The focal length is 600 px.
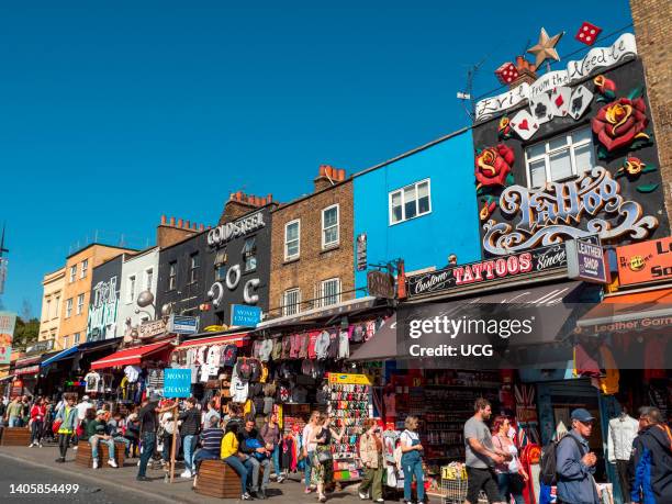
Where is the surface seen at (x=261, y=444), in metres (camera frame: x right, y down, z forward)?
(-1.59, 4.13, 12.87)

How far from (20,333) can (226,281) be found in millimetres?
51436

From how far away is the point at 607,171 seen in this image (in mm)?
13508

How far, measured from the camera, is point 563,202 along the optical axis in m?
14.0

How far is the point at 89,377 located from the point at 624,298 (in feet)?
77.2

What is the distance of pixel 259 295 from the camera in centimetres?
2347

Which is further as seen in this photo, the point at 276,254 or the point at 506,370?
the point at 276,254

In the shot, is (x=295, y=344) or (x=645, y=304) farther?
(x=295, y=344)

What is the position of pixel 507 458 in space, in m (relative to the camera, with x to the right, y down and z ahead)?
(2.38, 2.86, 8.30)

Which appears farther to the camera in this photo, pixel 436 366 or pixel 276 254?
pixel 276 254

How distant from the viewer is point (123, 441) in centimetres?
1678

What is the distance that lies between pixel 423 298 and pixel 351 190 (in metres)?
6.95

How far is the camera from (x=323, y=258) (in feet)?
68.9

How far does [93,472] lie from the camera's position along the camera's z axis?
48.8 feet

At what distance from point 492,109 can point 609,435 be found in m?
9.87

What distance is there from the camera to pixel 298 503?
37.6 feet

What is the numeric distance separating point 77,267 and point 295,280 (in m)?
24.7

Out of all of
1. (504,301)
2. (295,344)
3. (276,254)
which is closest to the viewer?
(504,301)

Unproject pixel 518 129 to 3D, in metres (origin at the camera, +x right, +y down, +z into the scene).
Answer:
(4.77, -3.21, 15.65)

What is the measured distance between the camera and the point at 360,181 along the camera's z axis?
2038 centimetres

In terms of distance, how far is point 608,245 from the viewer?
12.9 meters

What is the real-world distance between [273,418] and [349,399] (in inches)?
93.8

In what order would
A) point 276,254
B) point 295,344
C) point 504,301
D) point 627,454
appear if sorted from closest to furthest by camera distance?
point 627,454 < point 504,301 < point 295,344 < point 276,254
